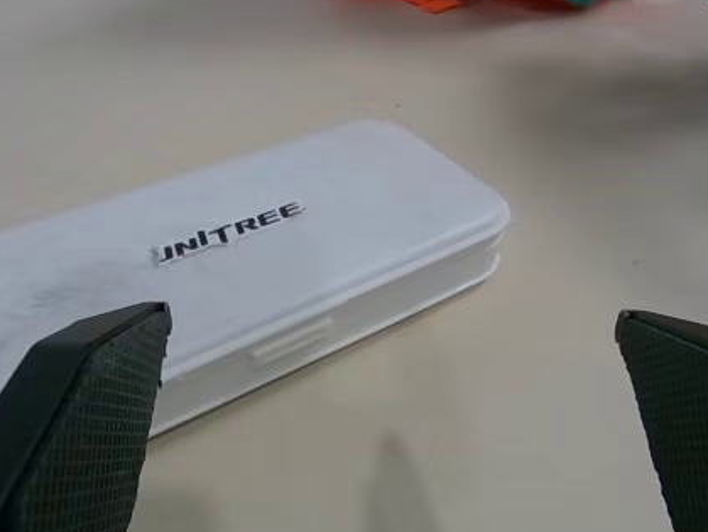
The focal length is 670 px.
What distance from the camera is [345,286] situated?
0.177m

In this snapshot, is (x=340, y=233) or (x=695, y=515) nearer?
(x=695, y=515)

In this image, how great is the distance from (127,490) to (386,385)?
0.115 metres

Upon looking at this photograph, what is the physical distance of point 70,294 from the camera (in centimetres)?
16.5

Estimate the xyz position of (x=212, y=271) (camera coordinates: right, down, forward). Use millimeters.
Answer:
(-37, 1, 175)

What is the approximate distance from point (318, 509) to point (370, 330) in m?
0.056

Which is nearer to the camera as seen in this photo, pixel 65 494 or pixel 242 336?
pixel 65 494

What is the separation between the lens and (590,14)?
0.411m

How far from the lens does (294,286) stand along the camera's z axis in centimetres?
17.4

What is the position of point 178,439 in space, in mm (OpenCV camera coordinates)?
(-46, 46, 174)

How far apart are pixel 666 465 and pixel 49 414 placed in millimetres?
77

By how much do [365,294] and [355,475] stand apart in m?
0.048

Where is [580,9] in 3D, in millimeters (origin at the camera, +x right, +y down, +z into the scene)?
(141, -160, 418)

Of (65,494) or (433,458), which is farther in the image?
(433,458)

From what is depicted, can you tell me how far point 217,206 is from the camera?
19.6 centimetres

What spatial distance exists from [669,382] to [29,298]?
144 mm

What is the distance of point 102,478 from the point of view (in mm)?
74

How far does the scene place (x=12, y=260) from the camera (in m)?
0.174

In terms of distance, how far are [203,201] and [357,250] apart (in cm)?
4.9

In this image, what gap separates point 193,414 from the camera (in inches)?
6.74

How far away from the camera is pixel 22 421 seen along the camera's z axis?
0.065 metres
